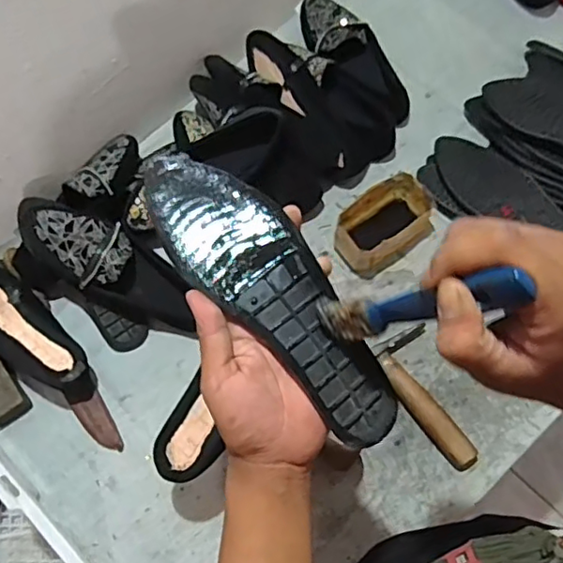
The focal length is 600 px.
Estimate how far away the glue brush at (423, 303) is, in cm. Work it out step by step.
Opposite edges: (325, 325), (535, 283)
Actual size across the line of sight ≈ 12.1 cm
Size in pixels = √((535 - 325)² + (325 - 283)²) = 214 px
Distance from the camera = focal length · actual size / size in pixels = 600 · 12.1 / 214 = 33.9 cm
